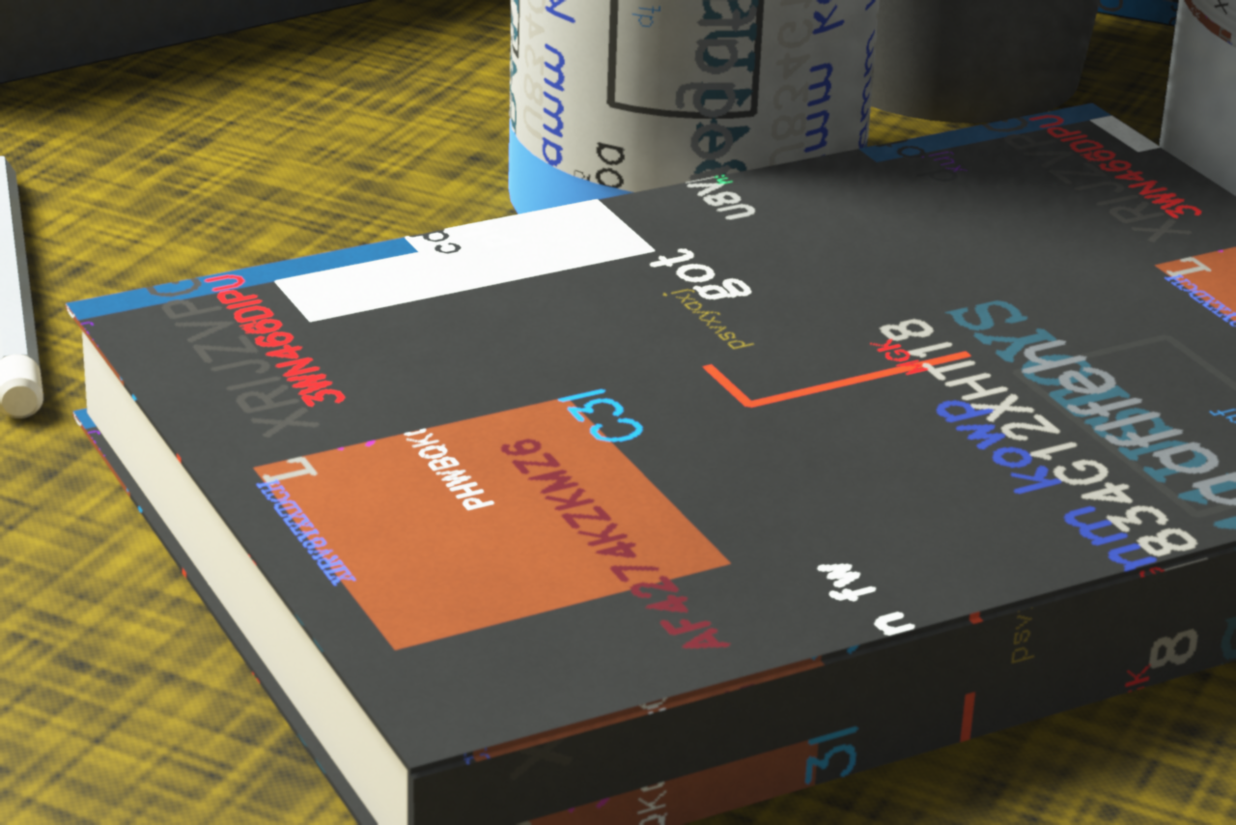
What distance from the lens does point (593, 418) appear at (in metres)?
0.447

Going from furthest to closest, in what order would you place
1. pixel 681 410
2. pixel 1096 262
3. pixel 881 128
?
pixel 881 128, pixel 1096 262, pixel 681 410

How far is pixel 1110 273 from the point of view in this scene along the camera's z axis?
49.5cm

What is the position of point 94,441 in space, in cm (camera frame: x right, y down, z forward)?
(-8.4, 0.5, 47.6)

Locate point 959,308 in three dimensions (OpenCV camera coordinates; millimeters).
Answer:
(55, -17, 482)

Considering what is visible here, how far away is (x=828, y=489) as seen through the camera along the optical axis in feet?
1.417

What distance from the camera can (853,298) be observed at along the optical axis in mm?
484

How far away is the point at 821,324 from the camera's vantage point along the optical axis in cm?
47.6

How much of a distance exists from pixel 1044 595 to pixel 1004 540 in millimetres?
14

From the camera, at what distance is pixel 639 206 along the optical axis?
0.511 metres

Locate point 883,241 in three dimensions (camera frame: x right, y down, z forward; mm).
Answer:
(45, -29, 503)

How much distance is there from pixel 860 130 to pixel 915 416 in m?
0.107

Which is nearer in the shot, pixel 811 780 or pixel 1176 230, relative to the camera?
pixel 811 780

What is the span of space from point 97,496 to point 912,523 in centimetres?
12.9

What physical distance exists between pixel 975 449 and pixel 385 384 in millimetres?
90

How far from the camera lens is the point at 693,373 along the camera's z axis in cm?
46.1

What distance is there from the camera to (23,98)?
1.945 feet

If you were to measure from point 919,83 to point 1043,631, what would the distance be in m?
0.206

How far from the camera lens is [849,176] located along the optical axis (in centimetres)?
52.5

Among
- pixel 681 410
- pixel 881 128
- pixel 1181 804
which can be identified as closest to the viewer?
pixel 1181 804

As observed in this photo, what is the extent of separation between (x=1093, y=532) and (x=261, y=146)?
217 millimetres

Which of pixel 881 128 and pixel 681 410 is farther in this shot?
pixel 881 128

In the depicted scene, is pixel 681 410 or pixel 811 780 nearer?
pixel 811 780
